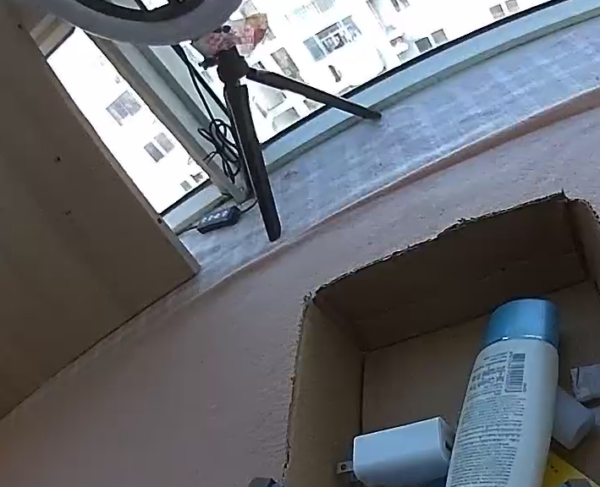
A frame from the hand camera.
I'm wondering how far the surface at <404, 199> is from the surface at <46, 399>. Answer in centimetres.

Around 55.5 cm, point to point.

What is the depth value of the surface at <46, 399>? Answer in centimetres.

Depth: 65.4 cm.

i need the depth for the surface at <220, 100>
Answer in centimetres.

62.7 cm, roughly.

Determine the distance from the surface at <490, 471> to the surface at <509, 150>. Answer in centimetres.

I get 29.7 cm.

